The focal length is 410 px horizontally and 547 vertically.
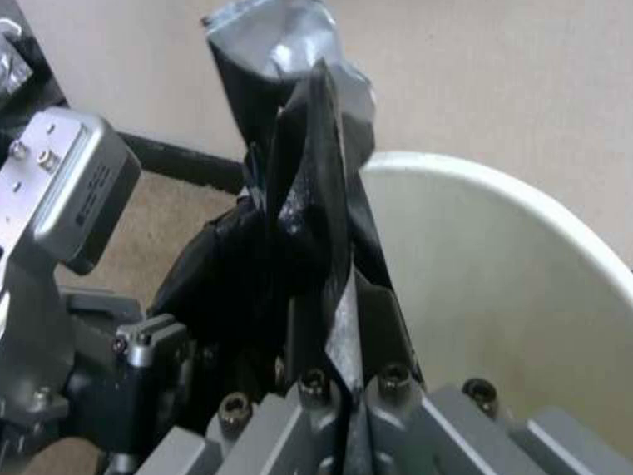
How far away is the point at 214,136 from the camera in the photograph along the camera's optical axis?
59.2cm

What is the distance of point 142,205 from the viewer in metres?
0.640

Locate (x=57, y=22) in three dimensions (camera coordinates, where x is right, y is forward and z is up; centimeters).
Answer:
(-36.6, 56.3, 22.9)

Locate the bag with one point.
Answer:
[314,190]

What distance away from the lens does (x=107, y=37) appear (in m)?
0.547

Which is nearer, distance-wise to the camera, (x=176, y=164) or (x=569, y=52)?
(x=569, y=52)

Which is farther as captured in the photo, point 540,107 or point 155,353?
point 540,107

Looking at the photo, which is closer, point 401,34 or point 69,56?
point 401,34

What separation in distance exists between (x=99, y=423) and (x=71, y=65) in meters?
0.601

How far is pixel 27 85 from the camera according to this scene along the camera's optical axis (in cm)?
77.5

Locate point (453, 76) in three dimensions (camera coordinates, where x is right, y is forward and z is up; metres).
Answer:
(0.137, 0.411, 0.121)

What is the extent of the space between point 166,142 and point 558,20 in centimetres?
53.1

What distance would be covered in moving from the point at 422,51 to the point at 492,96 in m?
0.077

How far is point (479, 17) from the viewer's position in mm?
368

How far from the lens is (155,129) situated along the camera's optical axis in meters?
0.632

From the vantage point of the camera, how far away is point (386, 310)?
0.115 metres

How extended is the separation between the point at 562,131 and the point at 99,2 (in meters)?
0.551

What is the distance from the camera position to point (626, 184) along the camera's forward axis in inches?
16.44
